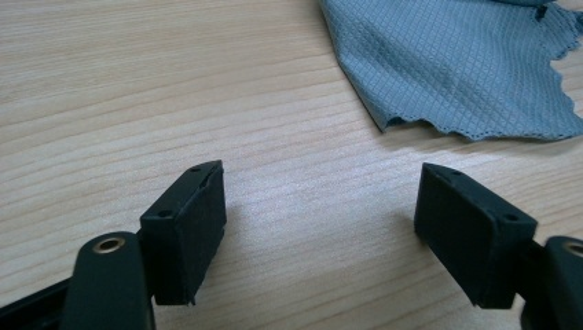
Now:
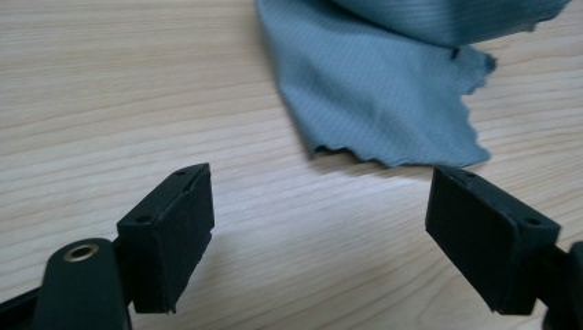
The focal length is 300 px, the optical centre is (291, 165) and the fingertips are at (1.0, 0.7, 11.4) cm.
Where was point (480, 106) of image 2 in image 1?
[574, 72]
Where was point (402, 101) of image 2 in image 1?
[482, 67]
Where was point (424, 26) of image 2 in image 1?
out of view
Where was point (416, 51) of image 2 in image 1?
[493, 12]
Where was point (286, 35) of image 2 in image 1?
[347, 2]
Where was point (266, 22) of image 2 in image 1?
out of view
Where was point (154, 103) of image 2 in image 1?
[211, 81]
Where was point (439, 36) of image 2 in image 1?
out of view
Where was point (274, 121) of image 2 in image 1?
[338, 95]
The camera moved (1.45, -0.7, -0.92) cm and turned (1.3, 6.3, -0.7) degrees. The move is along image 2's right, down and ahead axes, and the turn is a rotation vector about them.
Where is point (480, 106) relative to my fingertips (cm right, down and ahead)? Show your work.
In image 1: (574, 72)
Lens distortion: small
With the camera's turn undone = (574, 72) rotated by (-1.3, -6.3, 0.7) degrees = (517, 90)
Parallax in x = 517 - 480 = 37 px
Pixels from centre = 517 - 291 = 226 px
Depth = (focal length · move right - pixels from centre · move ahead) / parallax = (300 · 1.45 - 226 · (-0.92)) / 37 = (435 - (-207.92)) / 37 = 642.92 / 37 = 17.4 cm
Right of the camera ≈ 11.1 cm
Down from the camera ≈ -3.5 cm
From the fingertips = (right, down, depth) - fingertips = (11.1, -3.5, 17.4) - (1.0, 0.7, 11.4) = (10.1, -4.2, 6.0) cm
Between the fingers? no
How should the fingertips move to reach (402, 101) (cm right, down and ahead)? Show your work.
In image 1: (482, 67)
Lens distortion: small
With the camera's turn undone = (482, 67) rotated by (-1.3, -6.3, 0.7) degrees = (438, 82)
Parallax in x = 438 - 402 = 36 px
Pixels from centre = 438 - 291 = 147 px
Depth = (focal length · move right - pixels from centre · move ahead) / parallax = (300 · 1.45 - 147 · (-0.92)) / 36 = (435 - (-135.24)) / 36 = 570.24 / 36 = 15.8 cm
Right of the camera = (x - centre x) · depth / focal length = (402 - 291) · 15.8 / 300 = 5.8 cm
Down from the camera = (y - centre y) · depth / focal length = (101 - 165) · 15.8 / 300 = -3.4 cm
From the fingertips = (right, down, depth) - fingertips = (5.8, -3.4, 15.8) - (1.0, 0.7, 11.4) = (4.8, -4.1, 4.4) cm
Between the fingers? no
